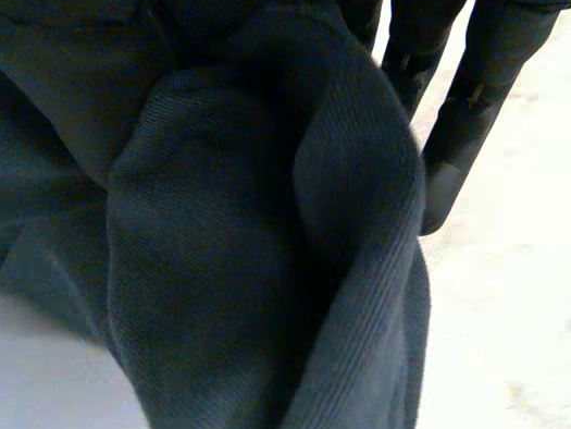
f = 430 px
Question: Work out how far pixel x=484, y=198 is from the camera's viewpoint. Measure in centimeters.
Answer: The depth is 54.4 centimeters.

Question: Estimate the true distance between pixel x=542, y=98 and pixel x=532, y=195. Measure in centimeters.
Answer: Around 12.9 centimeters, point to point.

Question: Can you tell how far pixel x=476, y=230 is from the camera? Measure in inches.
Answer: Pixel x=476, y=230 sits about 21.2 inches away.

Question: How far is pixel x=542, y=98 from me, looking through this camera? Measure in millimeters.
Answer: Roughly 545 millimeters.

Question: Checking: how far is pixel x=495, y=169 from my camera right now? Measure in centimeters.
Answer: Roughly 54.7 centimeters from the viewpoint.

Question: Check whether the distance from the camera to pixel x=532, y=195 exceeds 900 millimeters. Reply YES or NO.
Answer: NO

